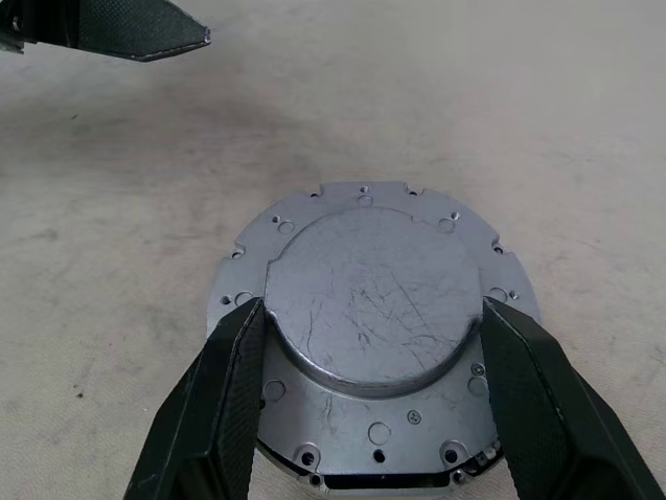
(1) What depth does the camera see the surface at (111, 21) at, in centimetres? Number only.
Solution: 14.0
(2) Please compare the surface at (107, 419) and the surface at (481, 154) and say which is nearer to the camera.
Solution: surface at (107, 419)
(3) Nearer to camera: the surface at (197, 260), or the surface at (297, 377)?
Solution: surface at (297, 377)
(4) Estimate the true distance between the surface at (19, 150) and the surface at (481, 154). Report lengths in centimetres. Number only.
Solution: 21.4
